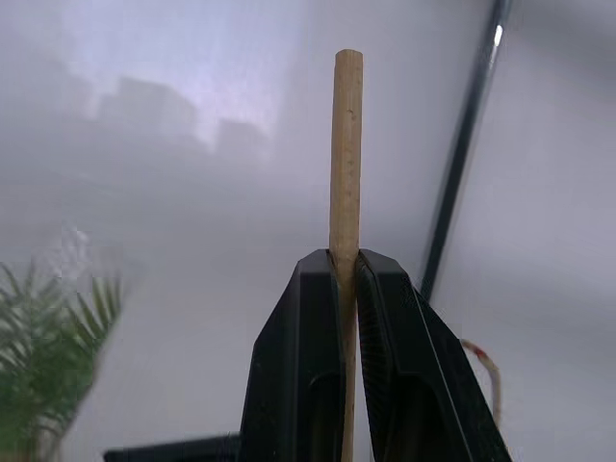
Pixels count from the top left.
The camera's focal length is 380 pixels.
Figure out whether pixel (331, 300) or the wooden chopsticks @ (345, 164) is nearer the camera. pixel (331, 300)
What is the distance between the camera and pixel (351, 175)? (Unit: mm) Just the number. 102
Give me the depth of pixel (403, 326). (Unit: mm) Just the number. 69
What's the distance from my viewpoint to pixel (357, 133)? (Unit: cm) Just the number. 10.3
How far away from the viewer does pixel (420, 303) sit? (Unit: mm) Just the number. 74
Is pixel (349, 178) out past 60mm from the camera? yep
